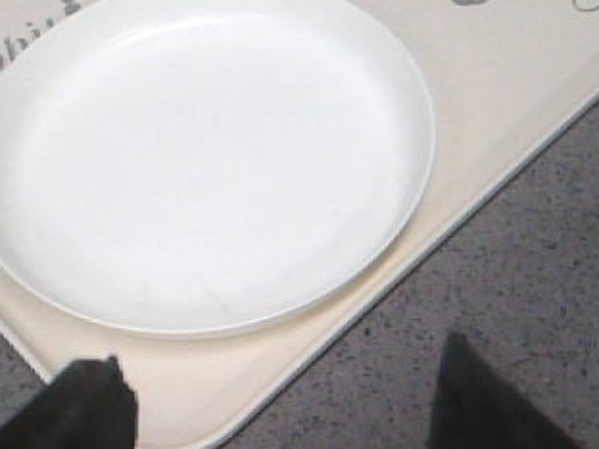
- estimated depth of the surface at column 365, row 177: 15in
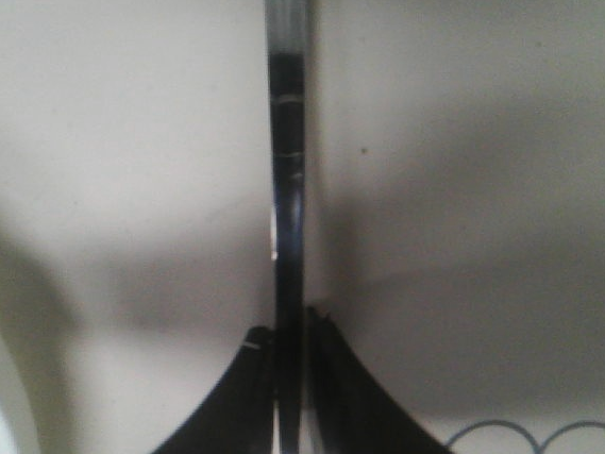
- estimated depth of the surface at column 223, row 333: 5in
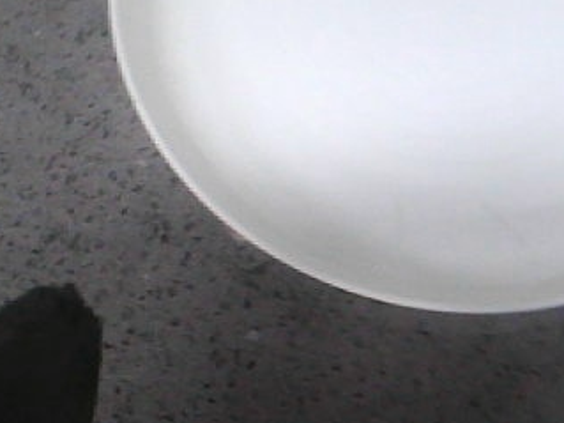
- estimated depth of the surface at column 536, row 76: 9in
